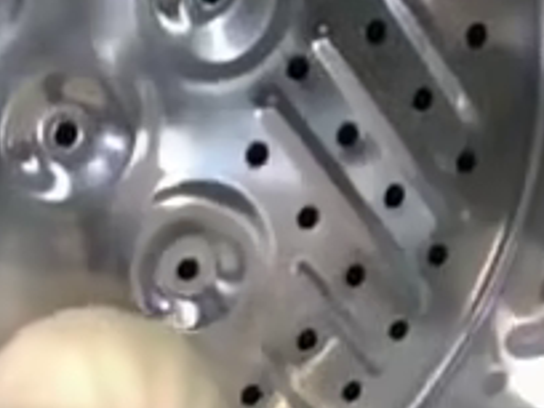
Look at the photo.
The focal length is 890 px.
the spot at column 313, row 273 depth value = 26.8 centimetres
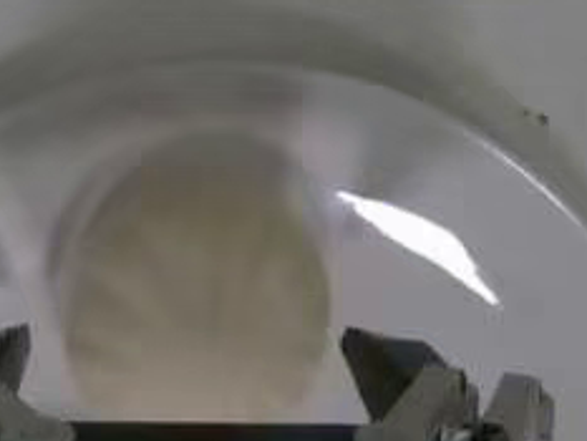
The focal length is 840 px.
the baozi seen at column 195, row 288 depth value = 26.8 centimetres
